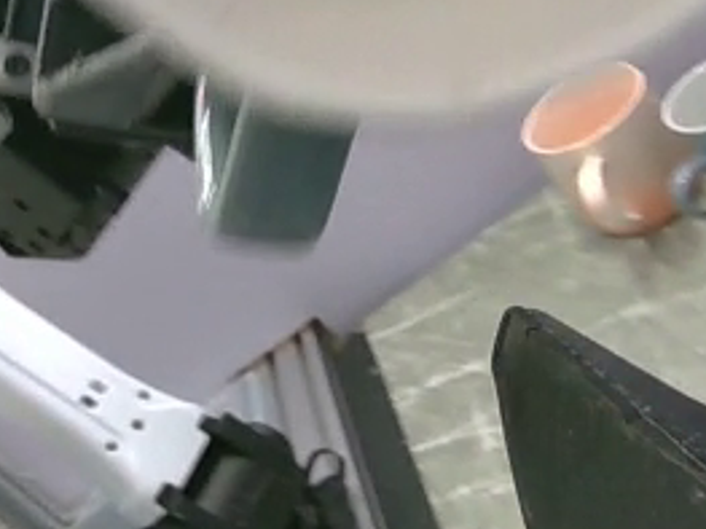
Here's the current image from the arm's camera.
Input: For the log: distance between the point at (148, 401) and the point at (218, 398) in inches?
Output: 13.2 inches.
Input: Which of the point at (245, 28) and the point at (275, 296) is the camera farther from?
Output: The point at (275, 296).
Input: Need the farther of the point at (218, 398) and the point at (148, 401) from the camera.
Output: The point at (218, 398).
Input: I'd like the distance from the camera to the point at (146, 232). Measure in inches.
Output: 33.4 inches.
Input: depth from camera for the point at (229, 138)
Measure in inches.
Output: 5.0 inches.
